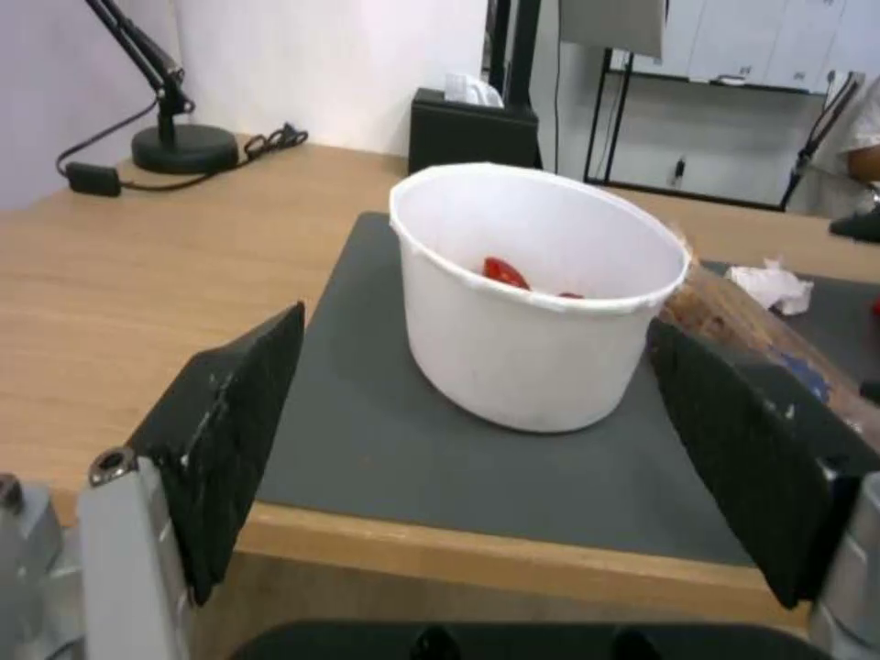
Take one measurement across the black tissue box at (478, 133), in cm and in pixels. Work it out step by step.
Real size ~ 19.5 cm
Edge pixels: (410, 130), (536, 136)
Size in pixels = sqrt((536 - 410)**2 + (136 - 130)**2) = 126 px
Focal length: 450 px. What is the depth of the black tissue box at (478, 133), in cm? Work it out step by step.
Distance = focal length * real size / size in pixels = 450 * 19.5 / 126 = 69.6 cm
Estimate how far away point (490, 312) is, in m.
0.27
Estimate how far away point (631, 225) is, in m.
0.39
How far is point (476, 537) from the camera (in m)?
0.26
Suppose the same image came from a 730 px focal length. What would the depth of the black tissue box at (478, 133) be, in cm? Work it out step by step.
Distance = focal length * real size / size in pixels = 730 * 19.5 / 126 = 113.0 cm
